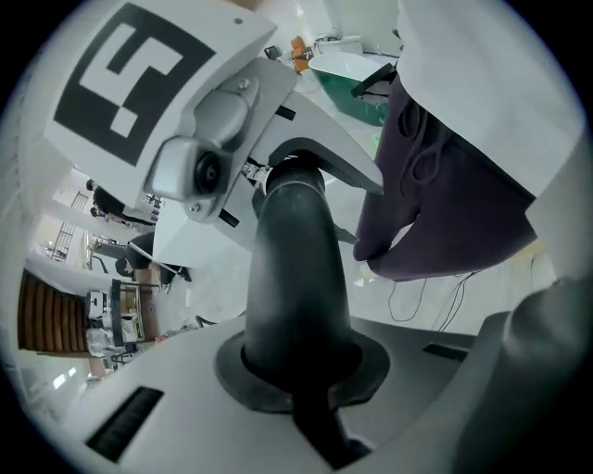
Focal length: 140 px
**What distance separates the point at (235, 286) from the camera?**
1.24m

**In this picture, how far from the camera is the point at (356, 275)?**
0.93m

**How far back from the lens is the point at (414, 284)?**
0.75m

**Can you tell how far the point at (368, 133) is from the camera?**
1.27m

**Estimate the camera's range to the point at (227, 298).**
1.24m

